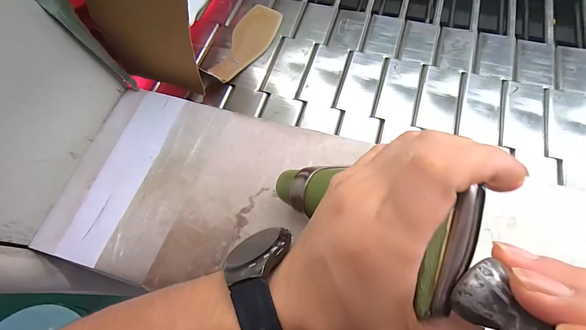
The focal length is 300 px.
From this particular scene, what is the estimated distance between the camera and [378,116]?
0.472 metres

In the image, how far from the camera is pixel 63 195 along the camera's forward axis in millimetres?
387

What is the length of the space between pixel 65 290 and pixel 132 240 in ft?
0.520

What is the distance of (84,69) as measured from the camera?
0.392 metres

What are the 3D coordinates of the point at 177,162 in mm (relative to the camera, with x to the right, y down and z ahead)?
(-153, -3, 394)

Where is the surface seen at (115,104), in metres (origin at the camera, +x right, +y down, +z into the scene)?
(-0.259, -0.089, 0.436)

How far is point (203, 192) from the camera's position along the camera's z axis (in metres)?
0.378

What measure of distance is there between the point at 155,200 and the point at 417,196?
0.348 metres

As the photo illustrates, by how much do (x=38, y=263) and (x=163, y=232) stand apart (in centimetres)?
15.6

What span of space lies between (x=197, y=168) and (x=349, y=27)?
14.93 inches

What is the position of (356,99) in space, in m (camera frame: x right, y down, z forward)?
(0.106, -0.109, 0.487)

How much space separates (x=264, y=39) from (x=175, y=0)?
0.741 ft

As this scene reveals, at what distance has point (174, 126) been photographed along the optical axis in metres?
0.421

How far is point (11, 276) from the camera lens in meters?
0.337

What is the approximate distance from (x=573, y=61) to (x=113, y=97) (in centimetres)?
73.9

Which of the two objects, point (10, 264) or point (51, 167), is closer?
point (10, 264)

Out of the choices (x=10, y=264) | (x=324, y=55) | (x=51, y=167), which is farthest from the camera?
(x=324, y=55)

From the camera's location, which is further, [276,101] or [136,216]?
[276,101]

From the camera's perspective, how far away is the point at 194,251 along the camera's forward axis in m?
0.348

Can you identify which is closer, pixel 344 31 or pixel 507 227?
pixel 507 227

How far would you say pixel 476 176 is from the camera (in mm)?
114

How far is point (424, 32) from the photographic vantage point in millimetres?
529

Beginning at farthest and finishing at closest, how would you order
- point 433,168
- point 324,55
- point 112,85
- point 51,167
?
point 324,55, point 112,85, point 51,167, point 433,168
